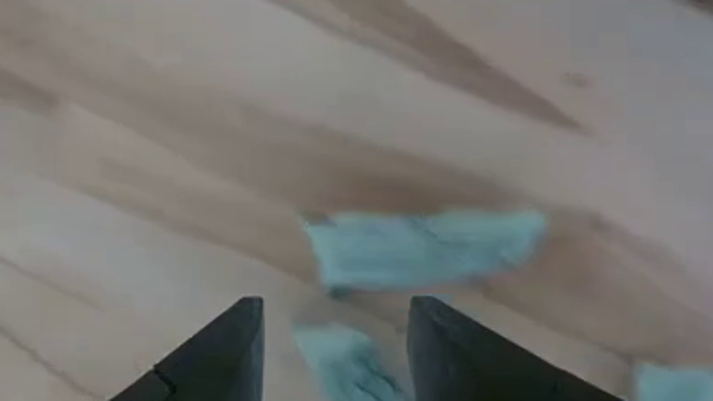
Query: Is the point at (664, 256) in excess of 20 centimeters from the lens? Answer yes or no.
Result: No
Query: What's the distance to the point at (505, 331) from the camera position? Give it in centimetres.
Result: The depth is 16.2 centimeters.
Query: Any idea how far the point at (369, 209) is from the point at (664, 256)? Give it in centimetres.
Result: Just about 7.7 centimeters.
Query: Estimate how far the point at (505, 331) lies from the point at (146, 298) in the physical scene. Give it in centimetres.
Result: Best guess: 9.9 centimeters.
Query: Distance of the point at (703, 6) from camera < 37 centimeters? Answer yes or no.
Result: Yes
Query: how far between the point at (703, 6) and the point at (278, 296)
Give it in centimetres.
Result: Close to 13.0 centimeters.
